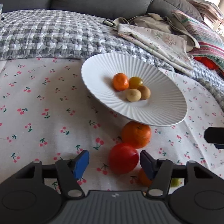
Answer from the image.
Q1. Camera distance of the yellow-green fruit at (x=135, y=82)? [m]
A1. 0.269 metres.

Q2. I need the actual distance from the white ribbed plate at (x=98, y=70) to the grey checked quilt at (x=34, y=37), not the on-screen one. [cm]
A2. 19.5 centimetres.

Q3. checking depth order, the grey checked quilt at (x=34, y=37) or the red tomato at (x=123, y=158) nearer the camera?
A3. The red tomato.

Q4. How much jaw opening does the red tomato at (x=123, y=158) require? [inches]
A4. 1.4 inches.

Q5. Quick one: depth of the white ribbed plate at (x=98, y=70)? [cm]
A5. 25.4 centimetres.

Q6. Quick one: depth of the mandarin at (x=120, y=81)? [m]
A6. 0.245 metres.

